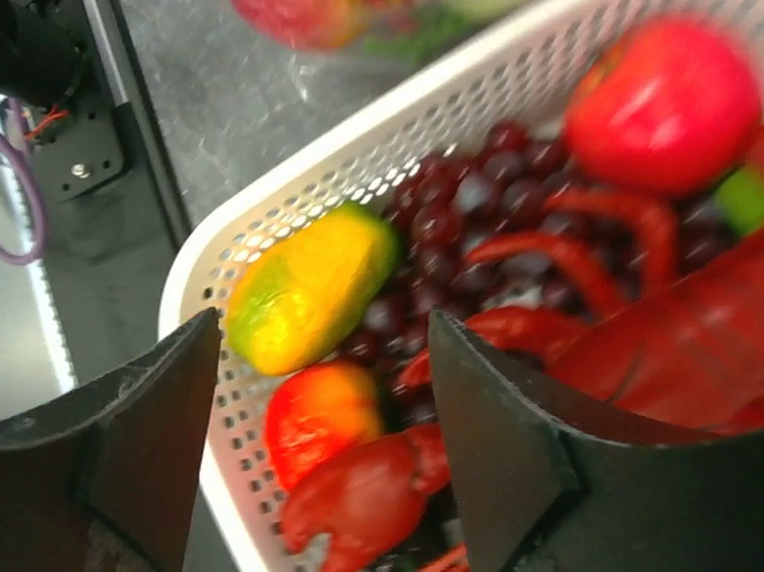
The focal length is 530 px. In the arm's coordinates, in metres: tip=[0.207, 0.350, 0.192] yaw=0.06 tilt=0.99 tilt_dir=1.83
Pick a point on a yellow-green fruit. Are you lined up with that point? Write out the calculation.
Yellow-green fruit: at (303, 295)
Where the gripper would land if it went straight down: (396, 312)
Gap right in the picture ≈ -0.044 m
Gap up in the picture ≈ 0.009 m
Picture right, in the arm's axes = (cos(yaw), sin(yaw)) = (cos(0.06), sin(0.06)) = (0.998, 0.060)
Picture up, in the arm's axes = (-sin(yaw), cos(yaw)) = (-0.060, 0.998)
Move = gap right * picture right + gap up * picture up = -0.044 * (0.998, 0.060) + 0.009 * (-0.060, 0.998) = (-0.044, 0.006) m
Target = tip + move = (0.207, 0.350) + (-0.044, 0.006) = (0.163, 0.356) m
Length of the move = sqrt((-0.044)^2 + 0.006^2) = 0.044 m
Lined up (within 0.02 m)? 0.044 >= 0.02, so no
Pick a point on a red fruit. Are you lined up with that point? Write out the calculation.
Red fruit: at (663, 113)
Where the gripper would land if it went straight down: (396, 312)
Gap right in the picture ≈ 0.115 m
Gap up in the picture ≈ 0.081 m
Picture right, in the arm's axes = (cos(yaw), sin(yaw)) = (cos(0.06), sin(0.06)) = (0.998, 0.060)
Picture up, in the arm's axes = (-sin(yaw), cos(yaw)) = (-0.060, 0.998)
Move = gap right * picture right + gap up * picture up = 0.115 * (0.998, 0.060) + 0.081 * (-0.060, 0.998) = (0.110, 0.088) m
Target = tip + move = (0.207, 0.350) + (0.110, 0.088) = (0.317, 0.438) m
Length of the move = sqrt(0.110^2 + 0.088^2) = 0.141 m
Lined up (within 0.02 m)? 0.141 >= 0.02, so no
